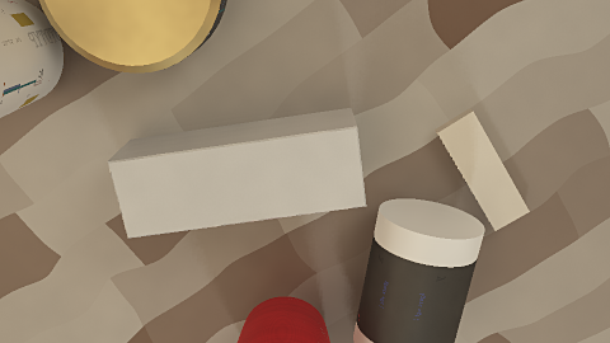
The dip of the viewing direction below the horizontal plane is 73 degrees.
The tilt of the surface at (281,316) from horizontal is 86 degrees.
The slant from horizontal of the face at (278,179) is 0 degrees.
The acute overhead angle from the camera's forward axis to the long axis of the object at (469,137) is 33 degrees.
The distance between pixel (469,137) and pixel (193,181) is 6 inches.
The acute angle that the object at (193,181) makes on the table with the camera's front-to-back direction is 82 degrees.
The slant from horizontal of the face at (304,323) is 86 degrees.
